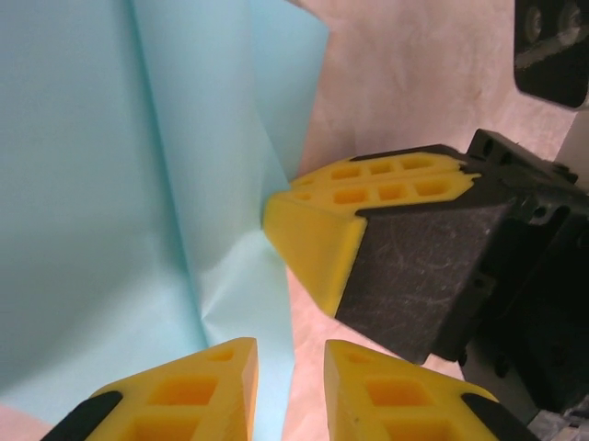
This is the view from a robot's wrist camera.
Prompt: Is point 499,35 more remote from the camera than point 427,327?
Response: Yep.

Prompt: Along the viewing direction, how far away is point 536,277?
Response: 9.4 cm.

Prompt: Find the depth of point 281,232.
Response: 11.1 cm.

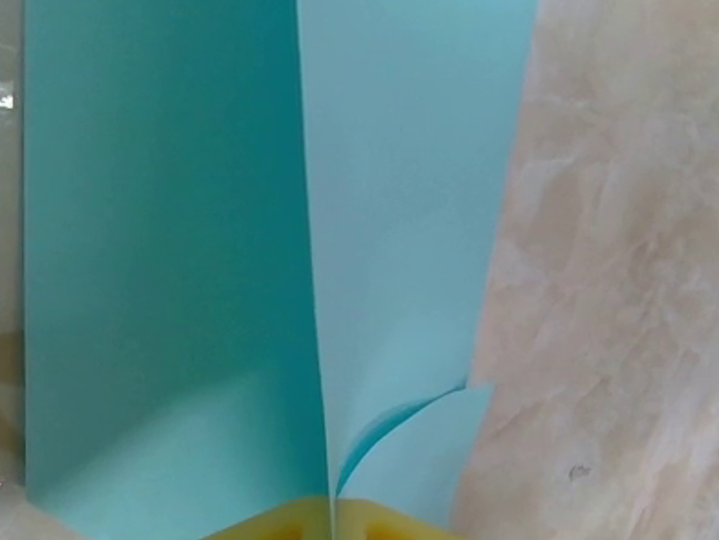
Prompt: Is point 474,114 more remote from the camera than point 131,184?
Response: Yep.

Prompt: Along the viewing direction, how far away is point 173,24?
Response: 8.9 cm.

Prompt: Find the depth of point 402,72.
Response: 11.9 cm.

